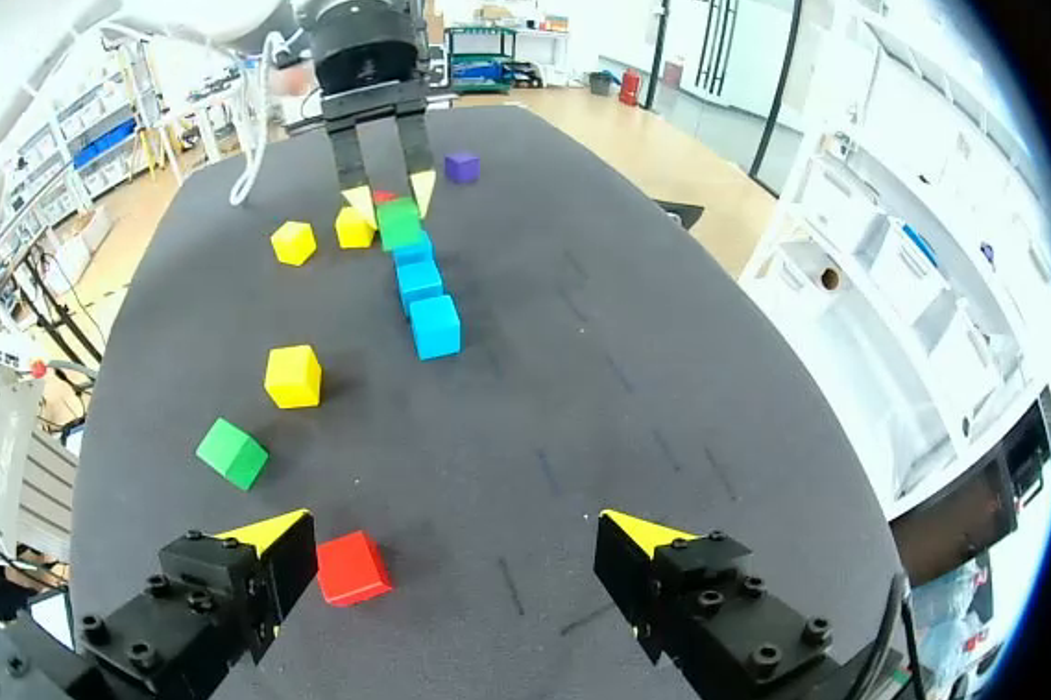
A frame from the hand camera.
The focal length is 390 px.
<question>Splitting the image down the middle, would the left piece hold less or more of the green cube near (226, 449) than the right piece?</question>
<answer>more</answer>
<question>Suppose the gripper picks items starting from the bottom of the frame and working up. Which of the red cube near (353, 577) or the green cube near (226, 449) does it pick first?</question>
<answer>the red cube</answer>
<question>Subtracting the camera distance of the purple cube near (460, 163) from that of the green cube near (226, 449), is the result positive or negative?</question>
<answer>negative</answer>
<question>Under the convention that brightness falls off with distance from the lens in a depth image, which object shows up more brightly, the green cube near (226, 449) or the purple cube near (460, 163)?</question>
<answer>the green cube</answer>
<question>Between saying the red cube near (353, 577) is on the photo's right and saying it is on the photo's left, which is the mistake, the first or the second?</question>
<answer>the first</answer>
